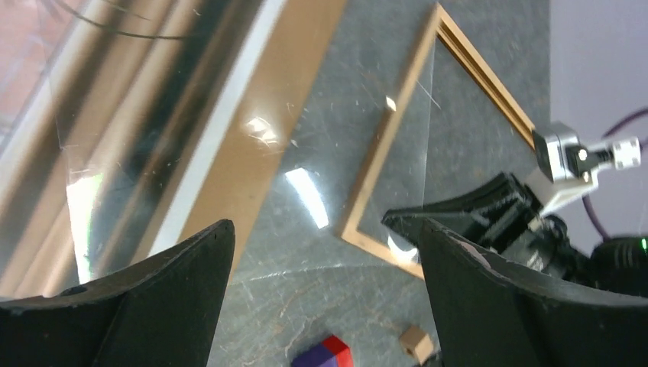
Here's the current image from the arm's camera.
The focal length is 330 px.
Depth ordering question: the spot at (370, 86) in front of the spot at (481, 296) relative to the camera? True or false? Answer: false
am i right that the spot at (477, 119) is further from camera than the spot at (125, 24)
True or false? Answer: true
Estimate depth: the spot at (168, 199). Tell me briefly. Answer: It's 0.281 m away.
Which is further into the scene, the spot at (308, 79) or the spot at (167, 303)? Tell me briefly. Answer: The spot at (308, 79) sits farther back.
